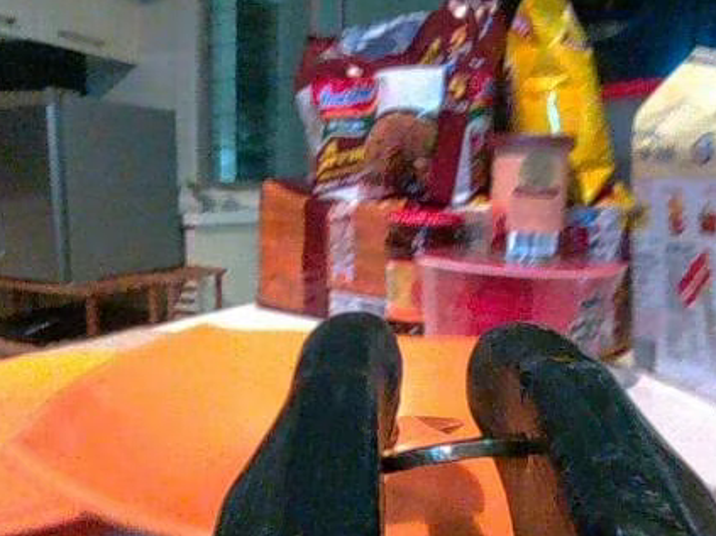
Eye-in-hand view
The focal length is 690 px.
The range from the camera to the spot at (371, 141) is twenty-three inches.
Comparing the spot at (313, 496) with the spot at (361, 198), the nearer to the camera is the spot at (313, 496).
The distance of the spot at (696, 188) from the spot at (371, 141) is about eleven inches.
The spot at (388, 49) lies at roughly twenty-four inches from the camera.
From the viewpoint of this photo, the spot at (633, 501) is two inches away.
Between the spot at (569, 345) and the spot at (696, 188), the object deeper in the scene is the spot at (696, 188).
